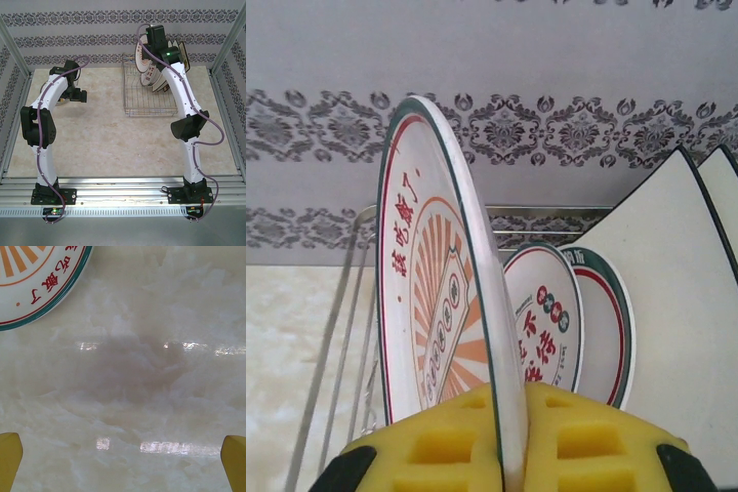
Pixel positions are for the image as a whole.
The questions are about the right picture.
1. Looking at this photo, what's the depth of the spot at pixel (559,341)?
Estimated at 297mm.
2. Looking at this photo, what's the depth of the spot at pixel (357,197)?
Estimated at 380mm.
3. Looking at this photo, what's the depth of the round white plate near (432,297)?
Estimated at 169mm.
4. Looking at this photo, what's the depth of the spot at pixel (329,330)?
Estimated at 427mm.
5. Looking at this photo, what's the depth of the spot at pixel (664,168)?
Estimated at 295mm.
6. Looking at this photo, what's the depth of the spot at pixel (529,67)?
Estimated at 266mm.
